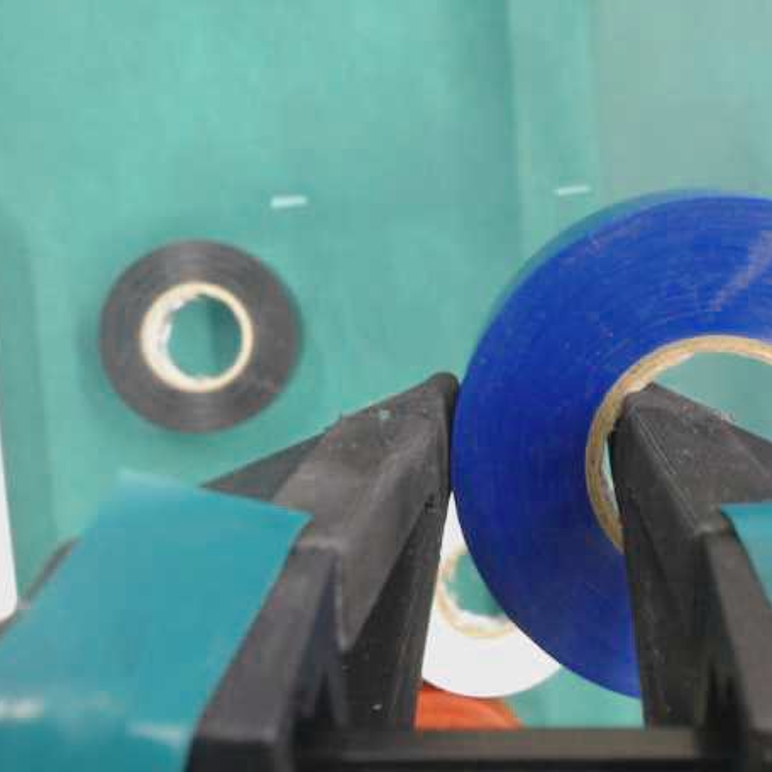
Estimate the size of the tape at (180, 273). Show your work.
True size: about 7.1 cm
Opposite edges: (110, 379), (284, 292)
Apparent size = sqrt((284 - 110)^2 + (379 - 292)^2) = 195 px
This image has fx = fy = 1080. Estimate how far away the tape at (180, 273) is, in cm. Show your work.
Depth = focal length * true size / apparent size = 1080 * 7.1 / 195 = 39.3 cm
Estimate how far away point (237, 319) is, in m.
0.39
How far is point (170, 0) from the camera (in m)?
0.40
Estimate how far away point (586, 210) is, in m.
0.41
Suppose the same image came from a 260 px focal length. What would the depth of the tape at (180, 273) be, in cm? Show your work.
Depth = focal length * true size / apparent size = 260 * 7.1 / 195 = 9.5 cm
